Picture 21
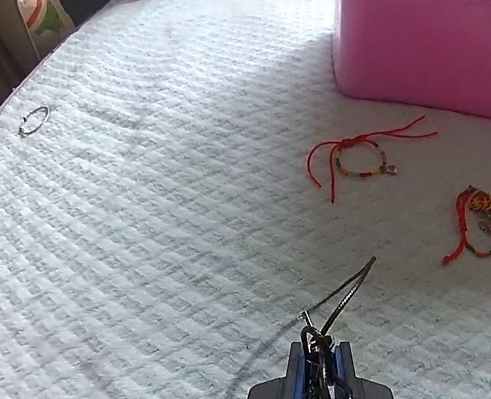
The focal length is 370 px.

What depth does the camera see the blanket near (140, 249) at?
0.278 m.
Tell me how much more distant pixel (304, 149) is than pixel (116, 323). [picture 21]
0.094 m.
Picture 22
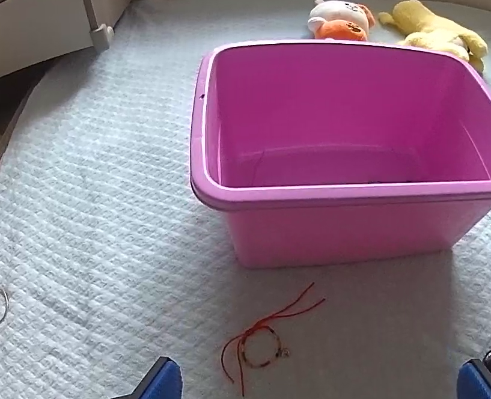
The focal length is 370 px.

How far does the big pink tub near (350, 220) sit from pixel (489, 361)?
0.251 m.
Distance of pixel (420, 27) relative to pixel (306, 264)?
0.684 m.
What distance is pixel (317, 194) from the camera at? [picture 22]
0.298 m.
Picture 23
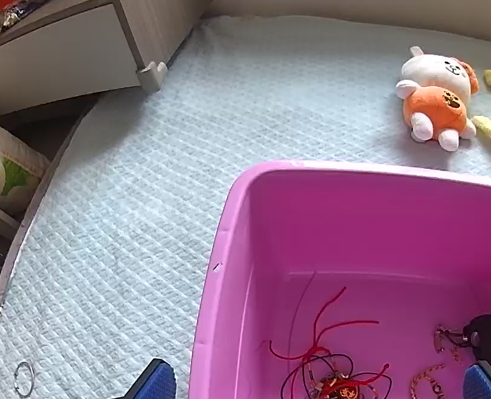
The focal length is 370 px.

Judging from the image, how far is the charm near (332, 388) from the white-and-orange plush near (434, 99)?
0.451 m.
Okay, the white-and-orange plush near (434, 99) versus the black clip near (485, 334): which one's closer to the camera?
The black clip.
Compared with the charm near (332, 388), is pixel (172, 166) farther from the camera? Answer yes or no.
Yes.
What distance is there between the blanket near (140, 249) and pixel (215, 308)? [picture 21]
0.081 m.
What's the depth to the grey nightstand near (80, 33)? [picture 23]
0.572 m.
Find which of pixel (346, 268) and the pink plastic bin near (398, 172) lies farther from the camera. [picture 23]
Pixel (346, 268).
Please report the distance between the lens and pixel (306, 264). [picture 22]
0.455 m.
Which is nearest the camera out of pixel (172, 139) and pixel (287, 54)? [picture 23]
Pixel (172, 139).
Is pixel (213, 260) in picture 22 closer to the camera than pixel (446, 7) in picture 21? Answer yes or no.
No.
